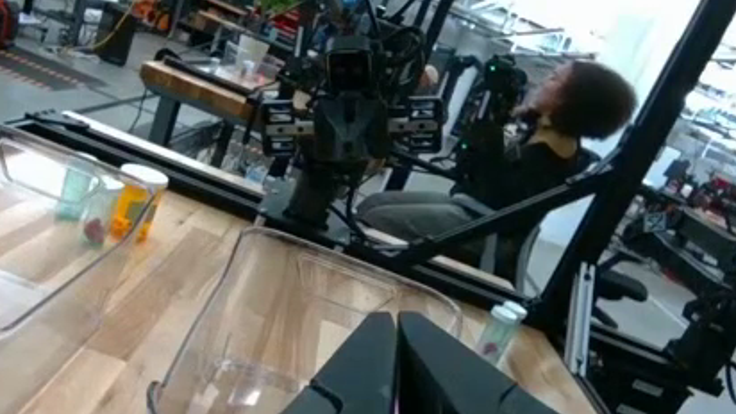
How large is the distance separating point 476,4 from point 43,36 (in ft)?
11.39

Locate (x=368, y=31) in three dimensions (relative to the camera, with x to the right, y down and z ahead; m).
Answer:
(0.000, -0.184, 0.620)

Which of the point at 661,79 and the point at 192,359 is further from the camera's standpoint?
the point at 661,79

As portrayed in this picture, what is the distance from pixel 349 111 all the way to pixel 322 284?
190 mm

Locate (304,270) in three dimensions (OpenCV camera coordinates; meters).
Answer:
(-0.073, 0.072, 0.655)

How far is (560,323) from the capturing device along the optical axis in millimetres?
781

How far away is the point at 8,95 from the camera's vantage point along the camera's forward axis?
335.4cm

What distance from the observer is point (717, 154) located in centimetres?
421.5

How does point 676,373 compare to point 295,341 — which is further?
point 676,373

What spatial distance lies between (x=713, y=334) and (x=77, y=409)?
2.649 feet

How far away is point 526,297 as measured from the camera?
845mm

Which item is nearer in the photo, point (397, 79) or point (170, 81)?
point (397, 79)

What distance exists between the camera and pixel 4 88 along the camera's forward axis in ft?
11.30

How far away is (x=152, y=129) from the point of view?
1.82 meters

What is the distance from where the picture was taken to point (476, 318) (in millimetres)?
744

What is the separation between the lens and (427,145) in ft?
2.00

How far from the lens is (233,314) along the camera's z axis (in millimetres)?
501

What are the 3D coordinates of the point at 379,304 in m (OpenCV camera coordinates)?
(0.013, 0.110, 0.652)

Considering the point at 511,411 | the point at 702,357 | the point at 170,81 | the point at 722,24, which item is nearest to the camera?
the point at 511,411

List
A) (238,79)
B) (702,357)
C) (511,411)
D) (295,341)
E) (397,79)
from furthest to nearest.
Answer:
(238,79) → (702,357) → (397,79) → (295,341) → (511,411)

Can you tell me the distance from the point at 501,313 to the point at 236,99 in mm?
1285

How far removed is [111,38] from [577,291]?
188.18 inches

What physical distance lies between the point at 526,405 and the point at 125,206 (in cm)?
51.4
